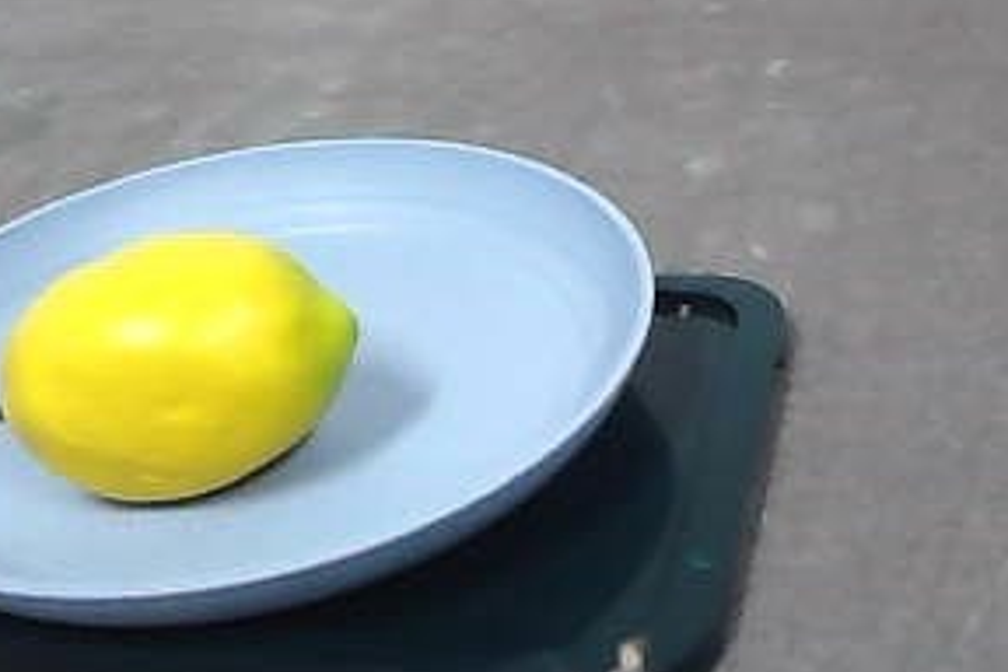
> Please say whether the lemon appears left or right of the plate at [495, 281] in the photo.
left
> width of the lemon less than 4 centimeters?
no
